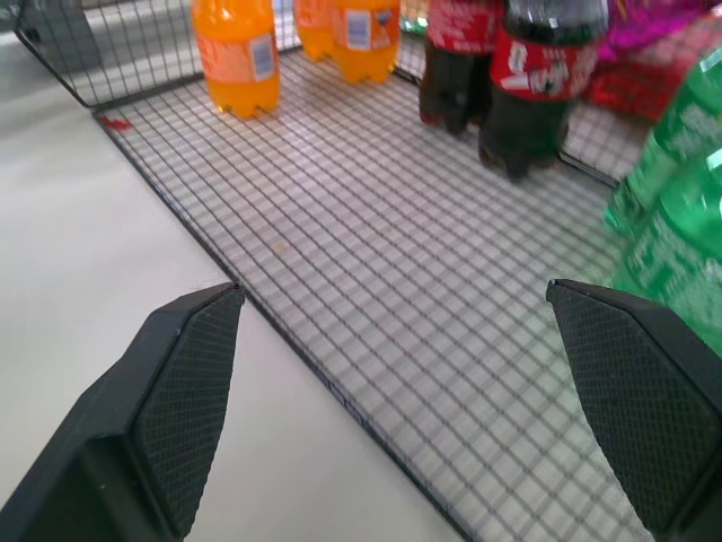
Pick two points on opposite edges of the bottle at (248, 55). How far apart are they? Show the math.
Real span ≈ 5.8 cm
Edges: (202, 61), (276, 53)
Span in pixels = √((276 − 202)² + (61 − 53)²) = 74 px
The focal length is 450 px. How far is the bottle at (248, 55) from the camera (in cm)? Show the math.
Distance from the camera = focal length × real span ÷ span in pixels = 450 × 5.8 ÷ 74 = 35.3 cm
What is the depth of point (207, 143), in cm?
35.9
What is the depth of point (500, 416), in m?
0.210
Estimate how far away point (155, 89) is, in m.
0.410
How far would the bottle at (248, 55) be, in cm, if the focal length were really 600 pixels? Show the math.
Distance from the camera = focal length × real span ÷ span in pixels = 600 × 5.8 ÷ 74 = 47.0 cm
